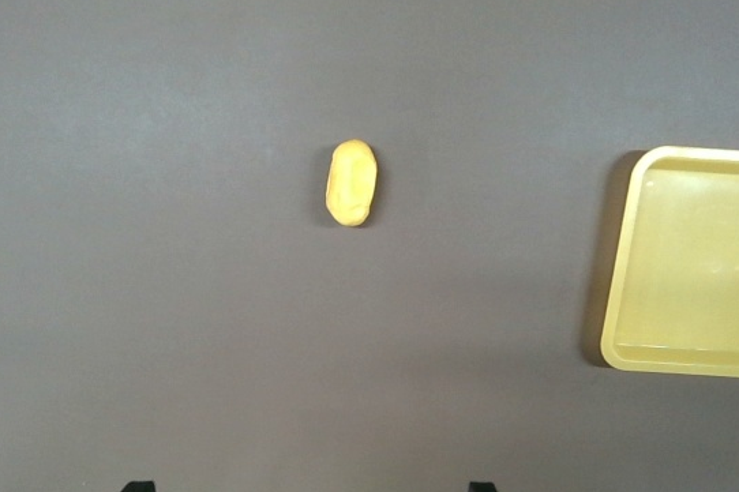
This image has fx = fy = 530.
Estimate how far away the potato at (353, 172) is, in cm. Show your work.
Actual size: about 9.2 cm
Edge pixels: (345, 225), (359, 139)
Size in the image = sqrt((359 - 345)^2 + (225 - 139)^2) = 87 px
Depth = focal length * actual size / size in the image = 530 * 9.2 / 87 = 56.0 cm
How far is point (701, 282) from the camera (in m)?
0.630
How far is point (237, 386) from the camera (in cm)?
68.3
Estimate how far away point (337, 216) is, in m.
0.584
